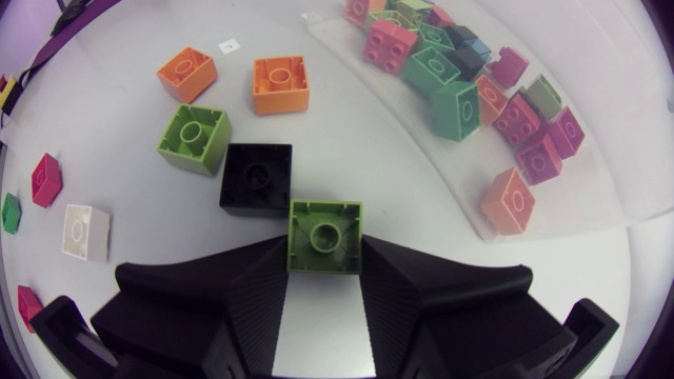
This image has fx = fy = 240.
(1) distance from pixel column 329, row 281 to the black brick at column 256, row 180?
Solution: The straight-line distance between pixel column 329, row 281 and the black brick at column 256, row 180 is 6.1cm.
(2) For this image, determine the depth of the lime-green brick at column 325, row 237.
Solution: The lime-green brick at column 325, row 237 appears at a camera distance of 10.1cm.
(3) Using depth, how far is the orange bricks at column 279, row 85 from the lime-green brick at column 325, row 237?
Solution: Between the orange bricks at column 279, row 85 and the lime-green brick at column 325, row 237, the distance is 8.8cm.
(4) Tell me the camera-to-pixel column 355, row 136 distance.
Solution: From the lens, pixel column 355, row 136 is about 14.4cm away.
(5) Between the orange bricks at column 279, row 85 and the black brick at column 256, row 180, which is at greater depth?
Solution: Between the orange bricks at column 279, row 85 and the black brick at column 256, row 180, the more distant from the lens is the orange bricks.
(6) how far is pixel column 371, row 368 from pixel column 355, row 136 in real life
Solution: The distance separating pixel column 355, row 136 and pixel column 371, row 368 is roughly 13.5cm.
